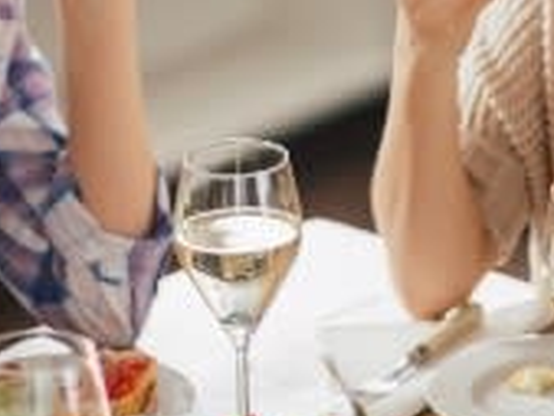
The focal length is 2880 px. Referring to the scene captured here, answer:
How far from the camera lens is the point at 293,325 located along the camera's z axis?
2.26 meters

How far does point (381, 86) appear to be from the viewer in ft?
16.1

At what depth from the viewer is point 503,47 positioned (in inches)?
97.3

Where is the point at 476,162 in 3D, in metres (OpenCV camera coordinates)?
(0.17, -0.04, 2.43)

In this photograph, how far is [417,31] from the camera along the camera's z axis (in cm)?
227

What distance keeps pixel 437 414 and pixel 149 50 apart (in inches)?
111

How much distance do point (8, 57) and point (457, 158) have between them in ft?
1.25

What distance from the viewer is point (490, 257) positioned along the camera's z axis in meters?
2.36

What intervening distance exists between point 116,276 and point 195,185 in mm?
278

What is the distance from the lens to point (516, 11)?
2.49 meters

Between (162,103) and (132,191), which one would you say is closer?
(132,191)

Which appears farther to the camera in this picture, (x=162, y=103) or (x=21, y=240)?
(x=162, y=103)

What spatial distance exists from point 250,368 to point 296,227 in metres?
0.20

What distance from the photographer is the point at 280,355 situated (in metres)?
2.20

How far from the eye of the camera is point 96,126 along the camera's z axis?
231 centimetres

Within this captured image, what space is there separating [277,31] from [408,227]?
2.69 metres

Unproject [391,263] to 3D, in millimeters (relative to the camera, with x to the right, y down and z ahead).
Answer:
(91, 44, 2302)

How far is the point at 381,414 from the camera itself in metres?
2.07

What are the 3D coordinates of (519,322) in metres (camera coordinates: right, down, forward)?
(0.19, 0.09, 2.24)

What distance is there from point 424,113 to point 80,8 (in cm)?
29
